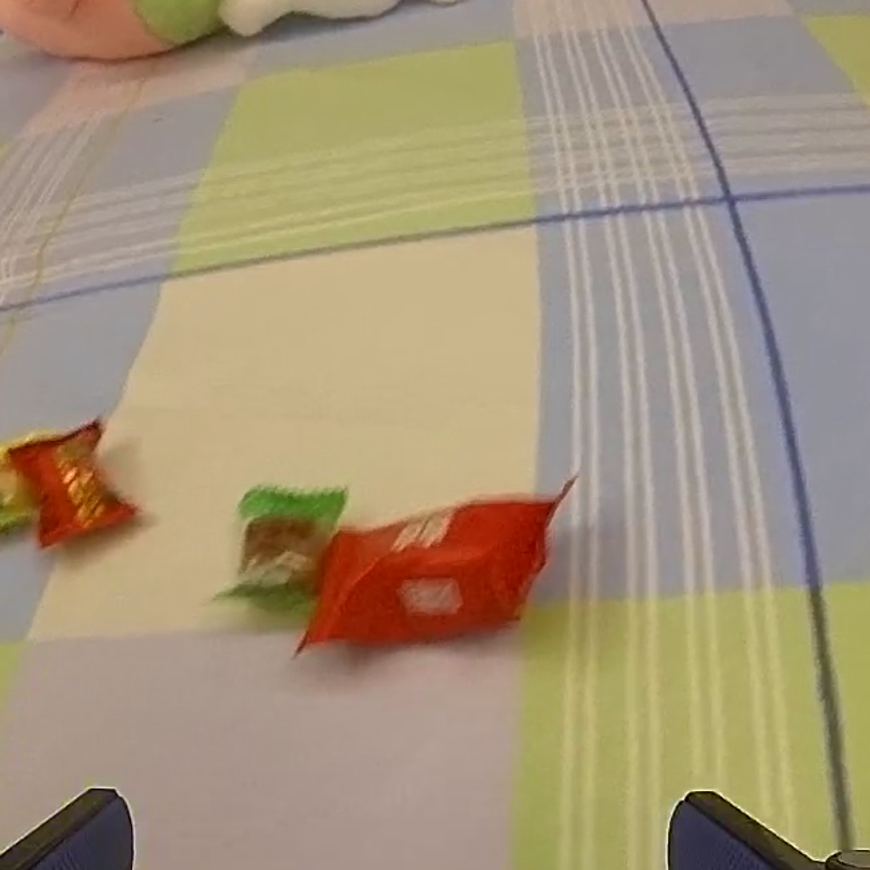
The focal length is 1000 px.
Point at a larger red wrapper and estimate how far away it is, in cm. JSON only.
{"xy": [452, 573], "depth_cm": 23.1}
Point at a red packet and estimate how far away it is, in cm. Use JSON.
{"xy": [80, 501], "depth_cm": 30.0}
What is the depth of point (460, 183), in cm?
38.3
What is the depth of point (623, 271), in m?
0.33
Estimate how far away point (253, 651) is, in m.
0.26
